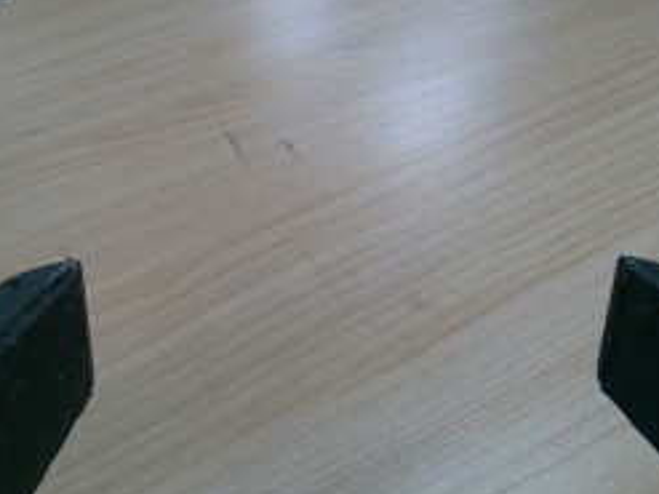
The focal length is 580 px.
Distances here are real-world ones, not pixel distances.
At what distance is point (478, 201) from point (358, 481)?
11.6cm

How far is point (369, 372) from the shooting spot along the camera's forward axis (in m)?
0.176

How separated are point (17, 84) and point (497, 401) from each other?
12.03 inches

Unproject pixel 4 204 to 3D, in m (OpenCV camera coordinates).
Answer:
(-0.145, -0.019, 0.245)

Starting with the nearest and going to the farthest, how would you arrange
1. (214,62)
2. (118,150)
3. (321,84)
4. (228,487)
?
(228,487) → (118,150) → (321,84) → (214,62)

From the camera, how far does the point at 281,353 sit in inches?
7.18

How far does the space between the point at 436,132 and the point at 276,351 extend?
12.6cm

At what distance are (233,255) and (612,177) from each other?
0.146m

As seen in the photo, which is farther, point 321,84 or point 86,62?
point 86,62

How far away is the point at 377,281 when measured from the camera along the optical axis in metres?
0.200

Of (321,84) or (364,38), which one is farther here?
(364,38)

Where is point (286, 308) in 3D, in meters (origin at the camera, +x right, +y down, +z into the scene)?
(-0.015, 0.021, 0.195)

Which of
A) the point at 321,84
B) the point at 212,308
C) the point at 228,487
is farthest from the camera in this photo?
the point at 321,84

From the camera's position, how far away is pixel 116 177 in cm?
25.2

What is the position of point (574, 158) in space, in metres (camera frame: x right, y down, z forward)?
(0.096, -0.035, 0.236)

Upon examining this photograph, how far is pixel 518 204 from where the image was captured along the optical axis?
0.221 meters

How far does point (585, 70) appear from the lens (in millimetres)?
280

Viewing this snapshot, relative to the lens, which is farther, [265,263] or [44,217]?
[44,217]

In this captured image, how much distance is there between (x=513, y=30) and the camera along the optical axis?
0.312 metres

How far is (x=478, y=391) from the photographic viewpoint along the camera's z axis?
0.556ft

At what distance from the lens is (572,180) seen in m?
0.228

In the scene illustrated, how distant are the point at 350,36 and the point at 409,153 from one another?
11.1cm

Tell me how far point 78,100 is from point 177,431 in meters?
0.209
